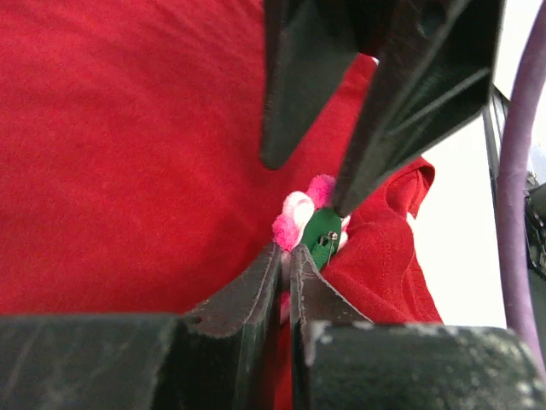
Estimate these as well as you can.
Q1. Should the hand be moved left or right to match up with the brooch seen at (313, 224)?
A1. Right.

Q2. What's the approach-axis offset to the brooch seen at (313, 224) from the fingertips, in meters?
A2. About 0.01 m.

